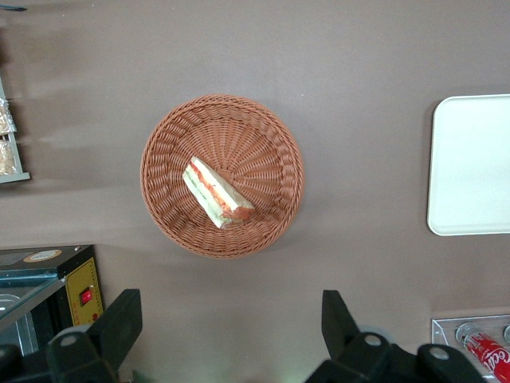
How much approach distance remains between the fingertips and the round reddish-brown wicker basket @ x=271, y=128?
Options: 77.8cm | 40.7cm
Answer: 40.7cm
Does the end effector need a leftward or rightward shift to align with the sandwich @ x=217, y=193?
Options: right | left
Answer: left
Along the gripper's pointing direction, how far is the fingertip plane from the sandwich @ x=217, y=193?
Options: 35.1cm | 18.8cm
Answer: 35.1cm
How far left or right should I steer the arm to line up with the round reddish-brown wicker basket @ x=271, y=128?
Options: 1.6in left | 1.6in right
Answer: 1.6in right
